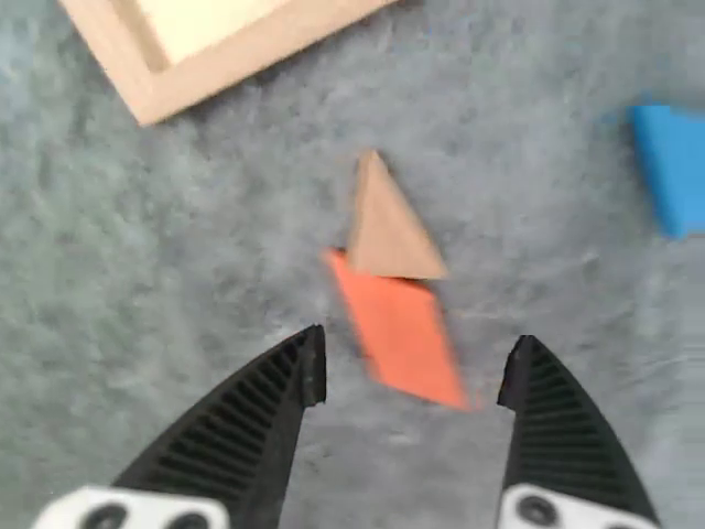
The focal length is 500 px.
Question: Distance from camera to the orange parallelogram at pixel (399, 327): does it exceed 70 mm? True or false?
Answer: True.

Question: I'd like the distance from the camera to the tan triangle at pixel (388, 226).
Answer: Looks like 147 mm.

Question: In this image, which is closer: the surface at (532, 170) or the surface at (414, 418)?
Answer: The surface at (532, 170) is in front.

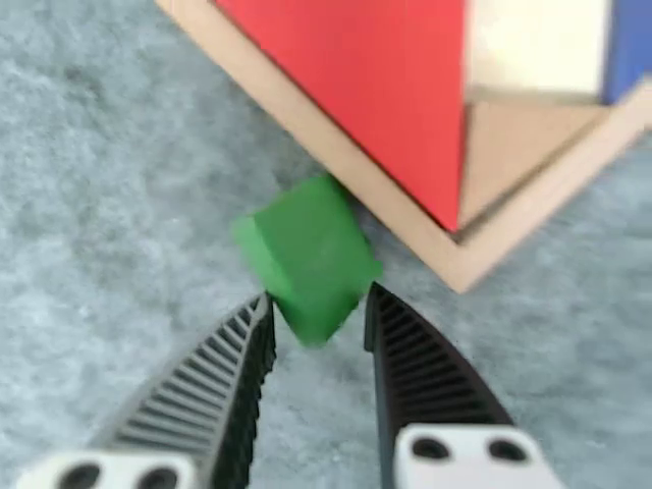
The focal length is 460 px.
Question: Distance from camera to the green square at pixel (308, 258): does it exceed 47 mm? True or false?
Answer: True.

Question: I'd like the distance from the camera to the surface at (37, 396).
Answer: Looks like 145 mm.

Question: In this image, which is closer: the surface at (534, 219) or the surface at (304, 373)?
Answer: The surface at (534, 219) is in front.

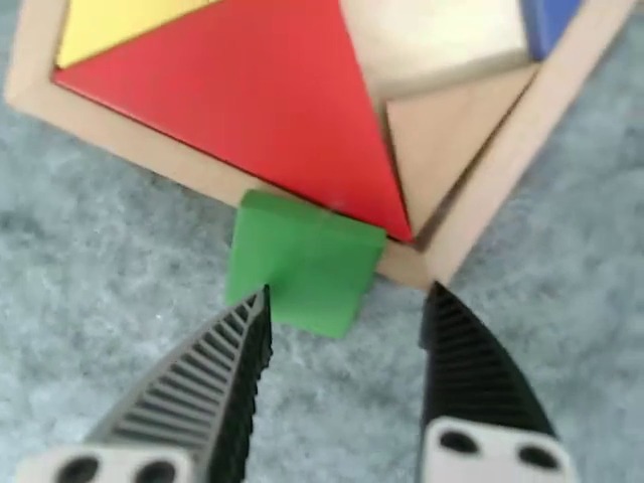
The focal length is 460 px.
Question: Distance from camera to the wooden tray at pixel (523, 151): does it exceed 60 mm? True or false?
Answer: True.

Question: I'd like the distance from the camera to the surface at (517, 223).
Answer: Looks like 107 mm.

